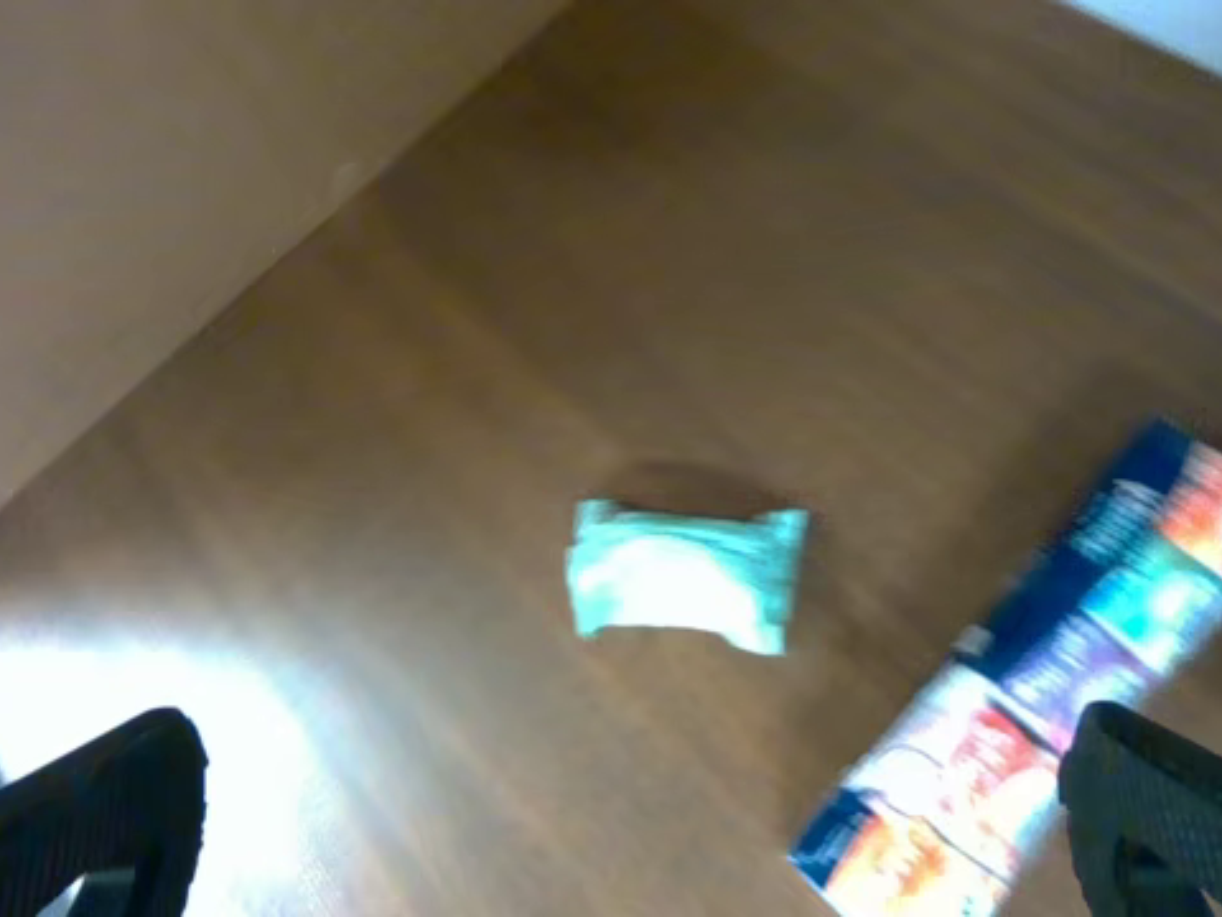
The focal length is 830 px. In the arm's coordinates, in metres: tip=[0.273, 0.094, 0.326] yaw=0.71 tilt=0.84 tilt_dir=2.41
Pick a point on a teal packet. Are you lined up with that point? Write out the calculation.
Teal packet: pixel (668, 571)
Where the gripper would land if lowered straight down: (763, 781)
Error right in the image: about -0.042 m
Error up in the image: about 0.098 m
Image right, in the arm's axes = (cos(yaw), sin(yaw)) = (cos(0.71), sin(0.71)) = (0.758, 0.652)
Image up, in the arm's axes = (-sin(yaw), cos(yaw)) = (-0.652, 0.758)
Move = error right * image right + error up * image up = -0.042 * (0.758, 0.652) + 0.098 * (-0.652, 0.758) = (-0.096, 0.047) m
Target = tip + move = (0.273, 0.094) + (-0.096, 0.047) = (0.177, 0.141) m
Length of the move = sqrt((-0.096)^2 + 0.047^2) = 0.107 m
Lined up (within 0.02 m)? 0.107 >= 0.02, so no
